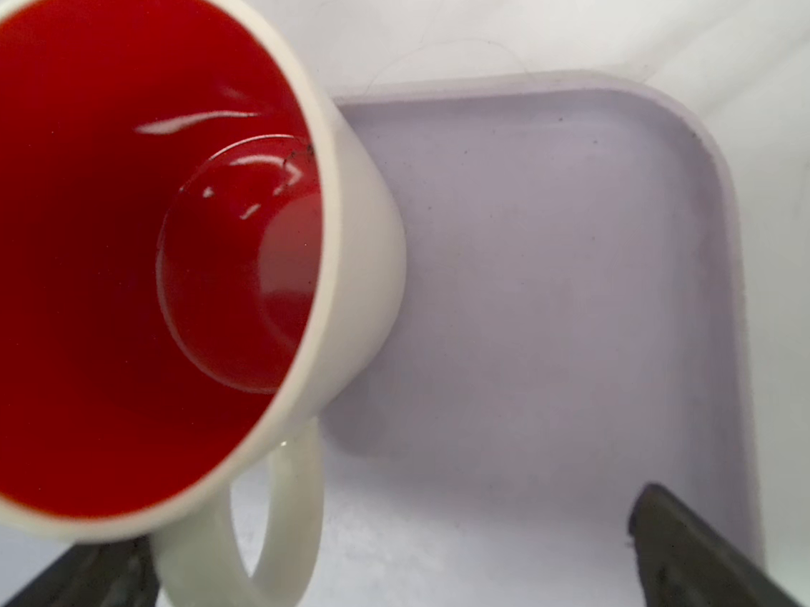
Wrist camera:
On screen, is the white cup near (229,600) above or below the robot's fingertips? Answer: below
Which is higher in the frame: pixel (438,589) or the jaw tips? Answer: the jaw tips
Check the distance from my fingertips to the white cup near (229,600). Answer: around 32 mm
